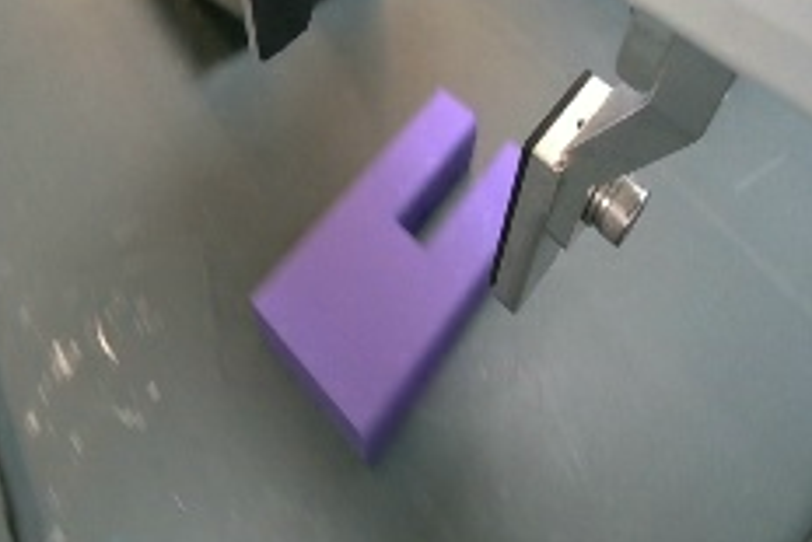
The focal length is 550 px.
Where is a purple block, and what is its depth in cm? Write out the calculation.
Position in the image: (362, 309)
Edge pixels: (307, 383), (512, 144)
Size in the image = √((512 − 307)² + (383 − 144)²) = 315 px
Real size ≈ 10.1 cm
Distance = focal length × real size ÷ size in the image = 550 × 10.1 ÷ 315 = 17.6 cm
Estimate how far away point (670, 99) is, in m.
0.086
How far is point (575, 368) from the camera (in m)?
0.186
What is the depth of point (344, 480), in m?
0.172
